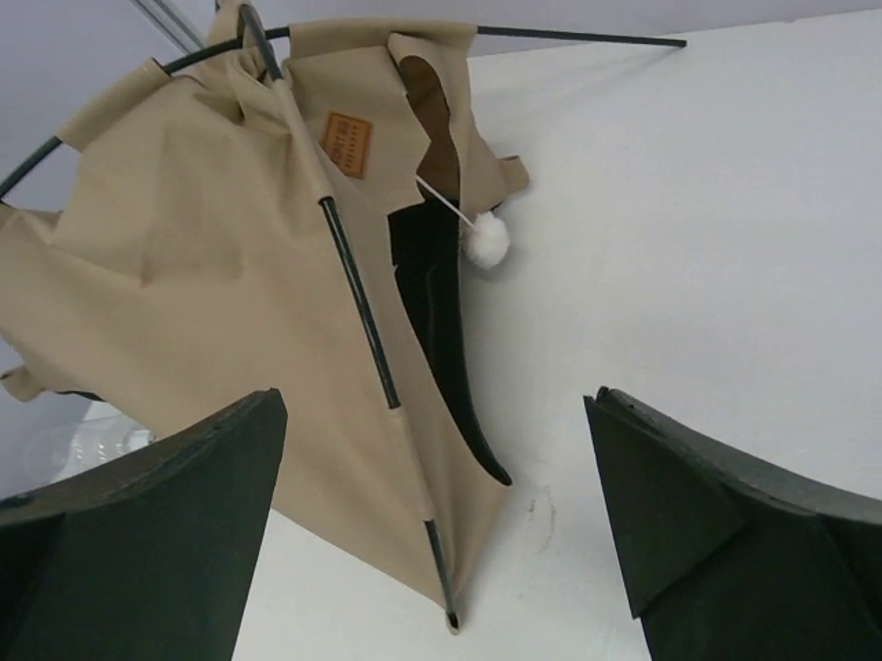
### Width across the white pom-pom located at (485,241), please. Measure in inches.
1.7 in

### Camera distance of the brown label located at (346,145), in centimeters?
Around 34.3 cm.

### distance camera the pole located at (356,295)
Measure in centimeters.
It's 25.9 cm away.

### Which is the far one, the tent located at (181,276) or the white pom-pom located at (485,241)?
That's the white pom-pom.

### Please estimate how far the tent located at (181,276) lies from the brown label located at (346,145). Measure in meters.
roughly 0.133 m

